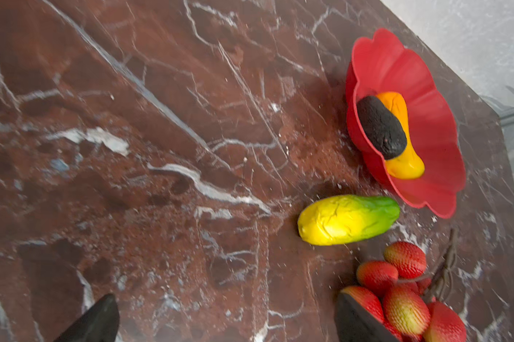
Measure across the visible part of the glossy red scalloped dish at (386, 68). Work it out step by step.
Real size ≈ 24.4 cm
Edge pixels: (356, 41), (450, 216)
Size in the image = sqrt((450 - 356)^2 + (216 - 41)^2) = 199 px
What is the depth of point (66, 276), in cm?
16.3
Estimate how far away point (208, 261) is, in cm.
20.9
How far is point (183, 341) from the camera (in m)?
0.186
